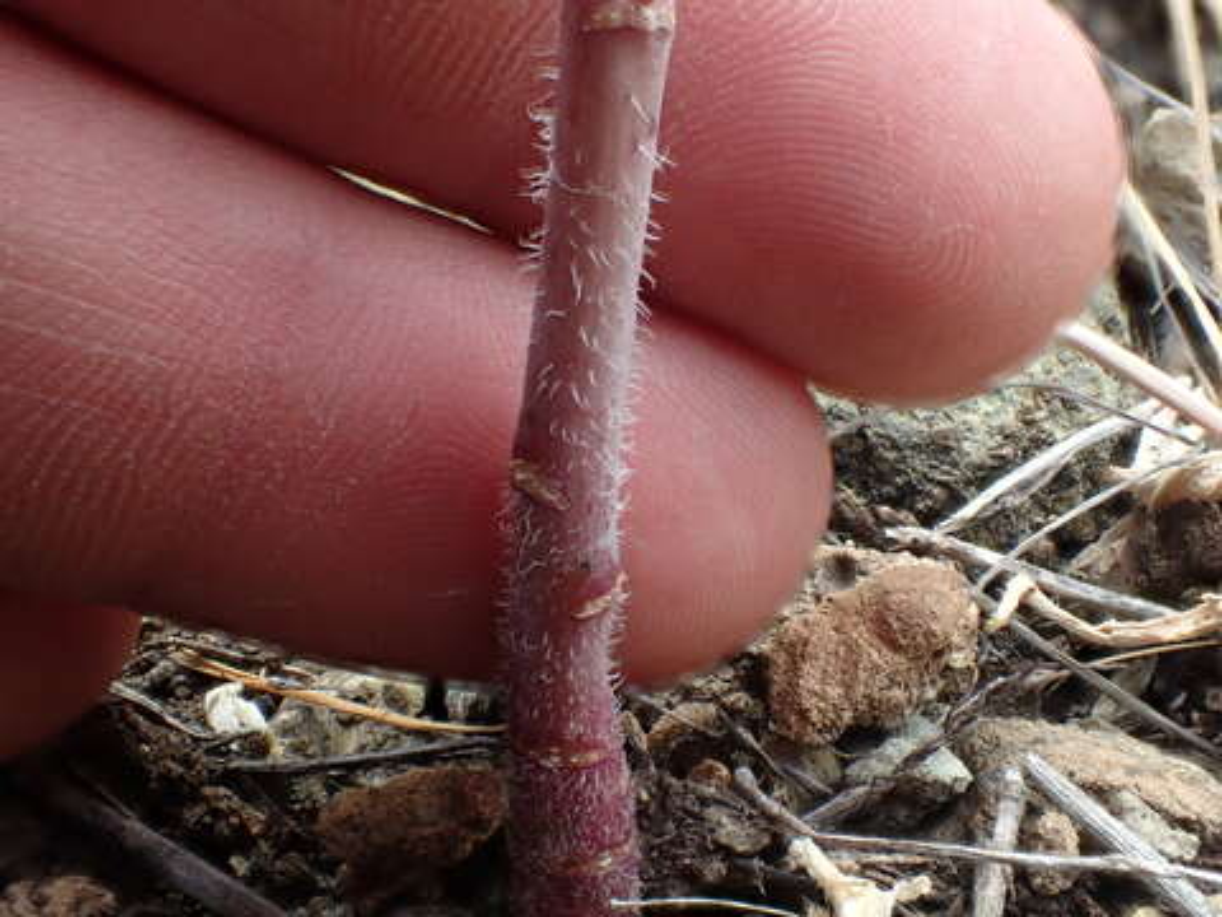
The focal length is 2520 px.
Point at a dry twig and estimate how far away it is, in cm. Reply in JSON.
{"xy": [327, 699], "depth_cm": 11.9}
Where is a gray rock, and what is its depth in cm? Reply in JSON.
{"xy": [1154, 826], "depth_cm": 10.8}
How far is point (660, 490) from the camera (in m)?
0.099
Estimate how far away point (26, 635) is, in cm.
10.7
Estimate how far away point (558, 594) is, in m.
0.096
